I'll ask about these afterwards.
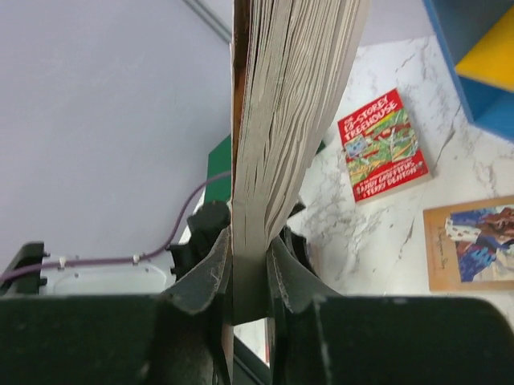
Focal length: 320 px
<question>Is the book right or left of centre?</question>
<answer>right</answer>
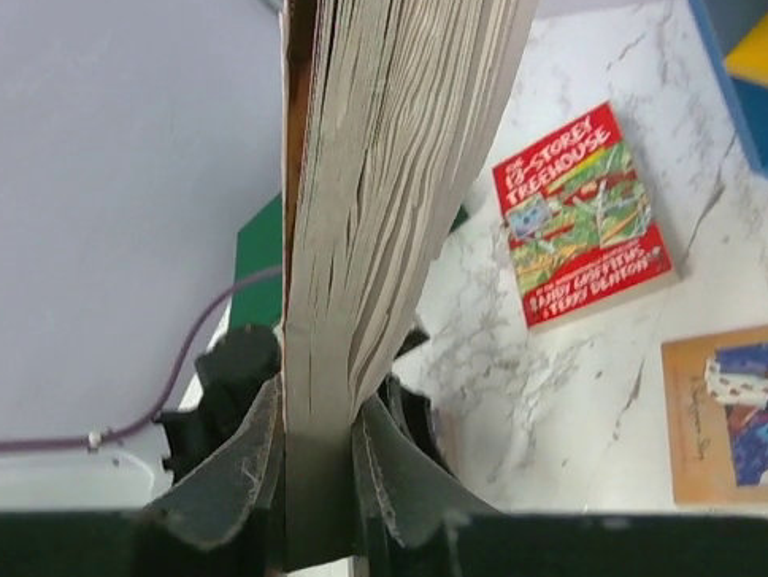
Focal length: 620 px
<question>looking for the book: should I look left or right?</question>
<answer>right</answer>
